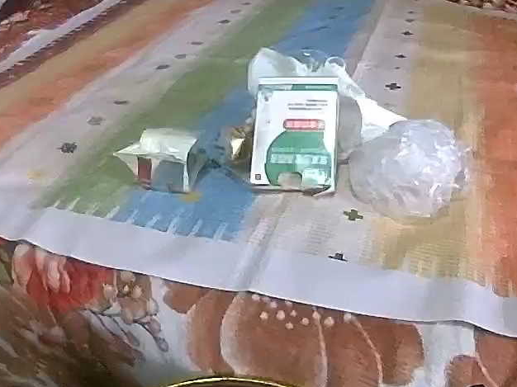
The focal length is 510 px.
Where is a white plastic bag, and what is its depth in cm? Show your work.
Location: (410, 170)
Edge pixels: (376, 136), (445, 208)
Size in the image = √((445 - 376)² + (208 - 136)²) = 100 px
Physical size ≈ 8.1 cm
Depth = focal length · physical size / size in the image = 510 · 8.1 / 100 = 41.3 cm
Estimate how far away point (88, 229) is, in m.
0.43
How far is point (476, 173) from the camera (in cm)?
45.8
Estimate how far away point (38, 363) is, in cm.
52.2
